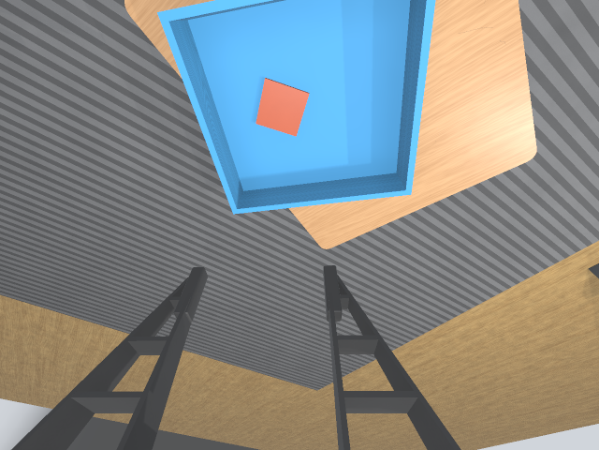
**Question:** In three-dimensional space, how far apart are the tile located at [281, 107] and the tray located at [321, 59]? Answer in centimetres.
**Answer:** Estimated: 6.0 centimetres.

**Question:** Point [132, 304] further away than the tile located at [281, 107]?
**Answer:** yes

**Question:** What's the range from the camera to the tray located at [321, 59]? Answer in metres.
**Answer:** Looks like 0.261 metres.

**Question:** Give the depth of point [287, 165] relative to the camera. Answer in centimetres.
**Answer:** Somewhere near 33.3 centimetres.

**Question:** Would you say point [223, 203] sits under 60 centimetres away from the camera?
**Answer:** yes

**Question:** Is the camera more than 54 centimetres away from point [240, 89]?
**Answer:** no

